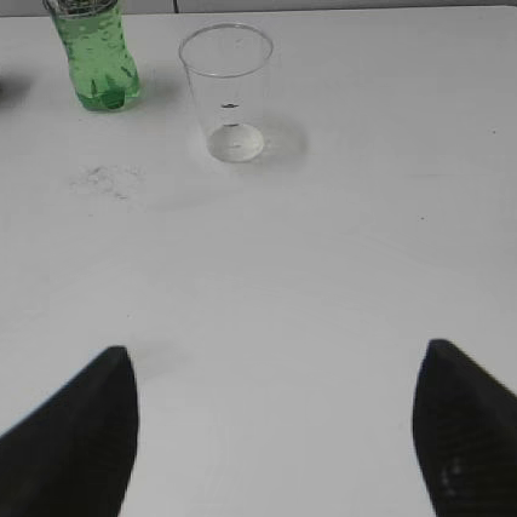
Where does the cup at (224,57) sit laterally compared with the fingertips?
[a] right: 3.7 centimetres [b] left: 3.7 centimetres

b

Ignoring left-right and up-down, how far ahead of the fingers along the approach axis is the cup at (224,57)?
[a] 64.5 centimetres [b] 42.2 centimetres

b

Per the end effector's camera, does it need to go up or down to point at the cup at (224,57)?
[a] down [b] up

b

